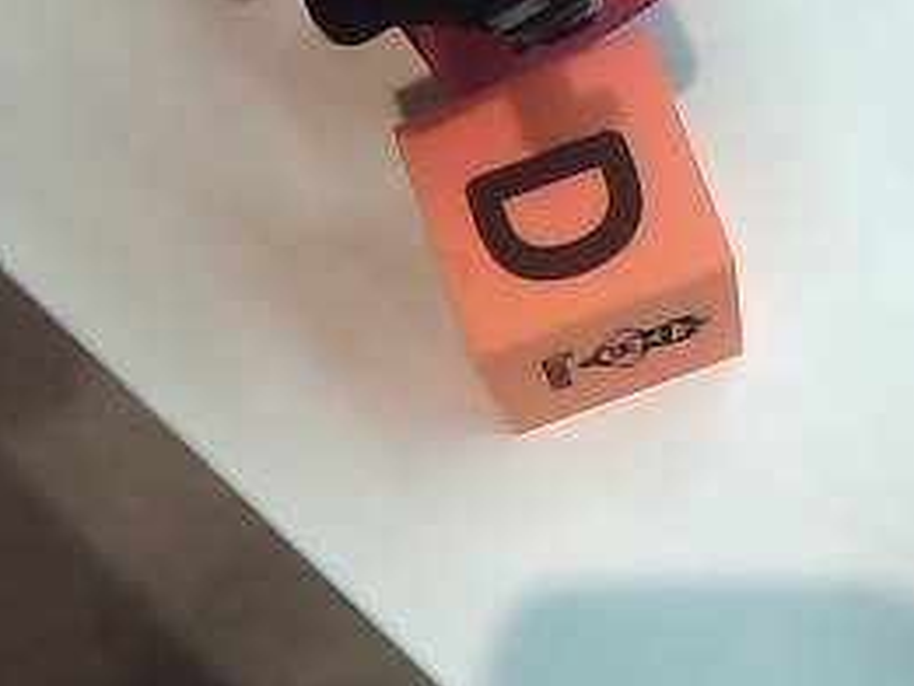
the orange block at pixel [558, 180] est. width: 49 mm
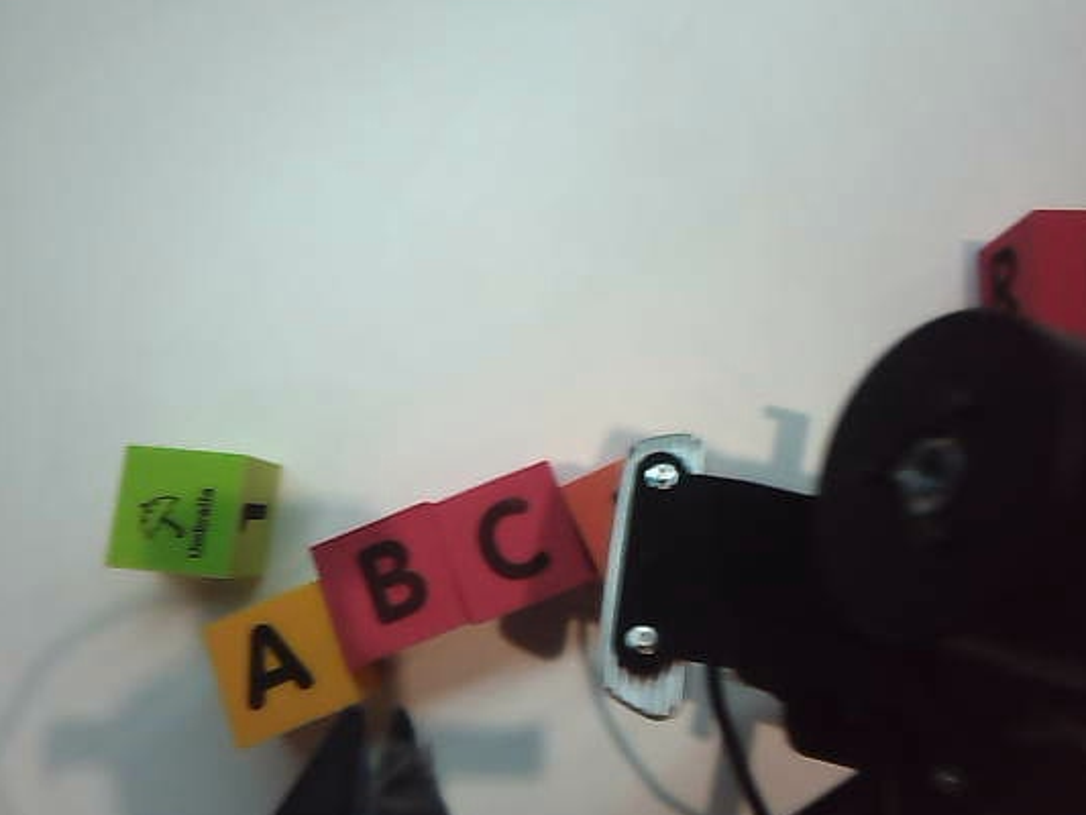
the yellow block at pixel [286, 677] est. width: 49 mm
